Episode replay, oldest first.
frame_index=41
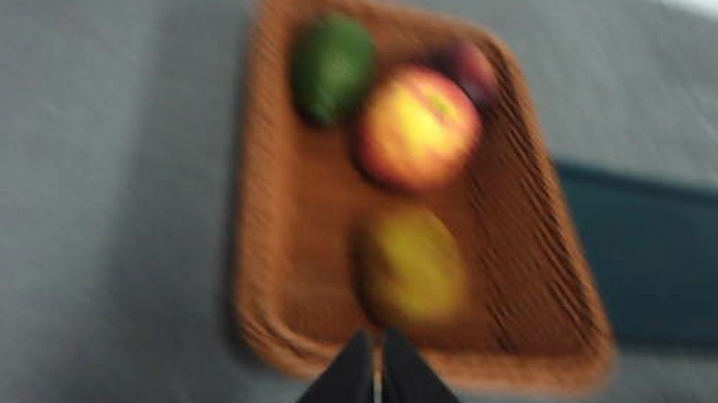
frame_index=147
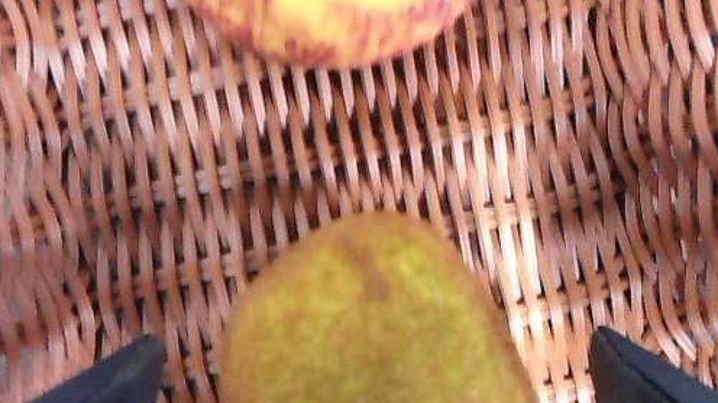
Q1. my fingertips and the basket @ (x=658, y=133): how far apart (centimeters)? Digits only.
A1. 7.8

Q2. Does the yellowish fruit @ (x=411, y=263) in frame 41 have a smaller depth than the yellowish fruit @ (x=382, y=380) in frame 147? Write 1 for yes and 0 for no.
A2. 0

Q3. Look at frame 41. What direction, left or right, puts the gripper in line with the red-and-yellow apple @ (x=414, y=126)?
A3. right

